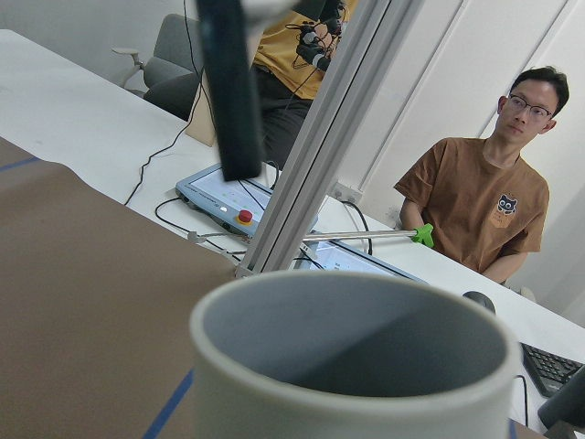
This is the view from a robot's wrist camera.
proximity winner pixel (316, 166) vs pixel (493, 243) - pixel (316, 166)
